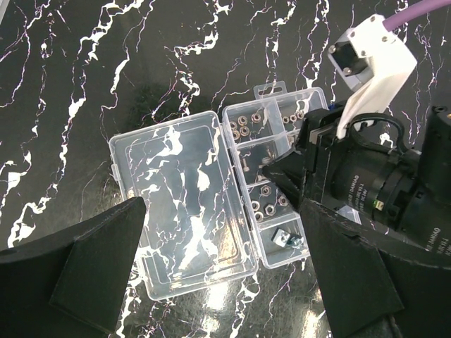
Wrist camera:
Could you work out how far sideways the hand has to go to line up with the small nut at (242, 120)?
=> 2.1 centimeters to the right
